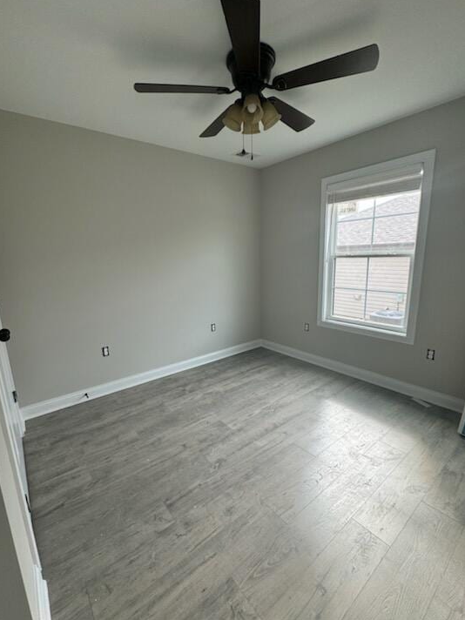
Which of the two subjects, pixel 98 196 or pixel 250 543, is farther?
pixel 98 196

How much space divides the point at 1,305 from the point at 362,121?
3.61 meters

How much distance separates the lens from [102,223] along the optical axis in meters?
2.75

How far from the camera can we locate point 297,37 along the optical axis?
62.0 inches

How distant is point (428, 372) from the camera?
2.66 metres

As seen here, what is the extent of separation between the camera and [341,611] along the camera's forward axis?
3.61 ft

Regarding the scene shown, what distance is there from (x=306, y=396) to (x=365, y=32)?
2.72m

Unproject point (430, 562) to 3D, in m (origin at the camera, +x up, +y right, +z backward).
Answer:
(-1.19, 0.93, -1.28)

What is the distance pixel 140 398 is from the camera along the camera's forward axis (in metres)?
2.84

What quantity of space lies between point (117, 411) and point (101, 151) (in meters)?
2.52

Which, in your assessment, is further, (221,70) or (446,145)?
(446,145)

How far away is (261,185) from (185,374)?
285 centimetres

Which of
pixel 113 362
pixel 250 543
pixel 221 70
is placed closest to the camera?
pixel 250 543

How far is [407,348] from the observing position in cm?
279

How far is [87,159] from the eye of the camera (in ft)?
8.56

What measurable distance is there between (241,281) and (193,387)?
1693mm

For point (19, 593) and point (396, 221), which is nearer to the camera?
point (19, 593)

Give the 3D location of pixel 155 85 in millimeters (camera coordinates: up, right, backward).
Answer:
(1183, -410, -1471)

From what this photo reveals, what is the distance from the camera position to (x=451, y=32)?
5.12ft

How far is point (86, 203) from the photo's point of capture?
264cm

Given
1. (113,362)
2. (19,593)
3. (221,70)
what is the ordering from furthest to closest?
(113,362) → (221,70) → (19,593)

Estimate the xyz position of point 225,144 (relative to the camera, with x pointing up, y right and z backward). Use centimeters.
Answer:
(178, -8, -300)

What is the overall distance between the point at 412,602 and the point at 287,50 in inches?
112
